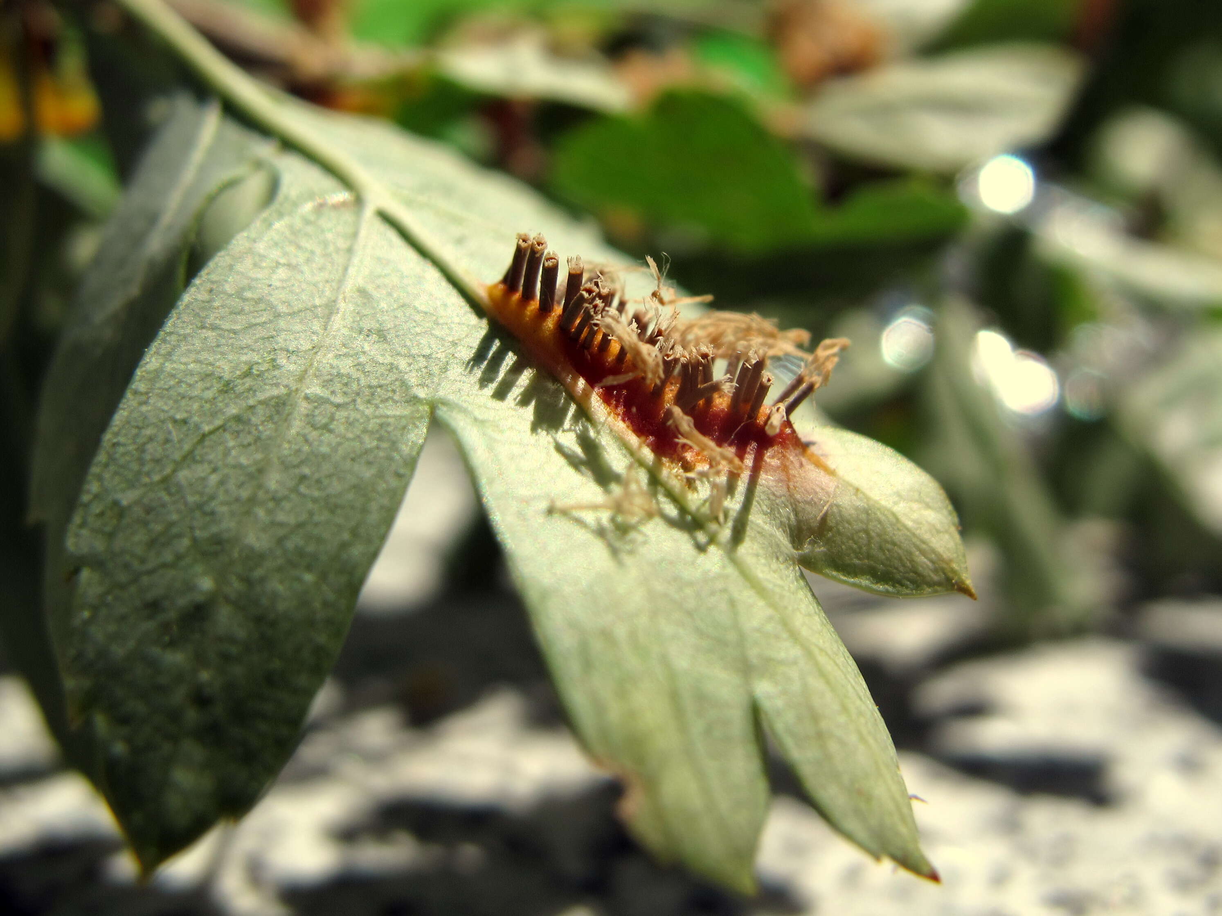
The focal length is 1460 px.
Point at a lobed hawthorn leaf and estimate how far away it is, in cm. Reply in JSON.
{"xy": [328, 481], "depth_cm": 4.8}
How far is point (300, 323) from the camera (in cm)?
5.1
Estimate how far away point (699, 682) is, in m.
0.045
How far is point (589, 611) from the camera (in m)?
0.045
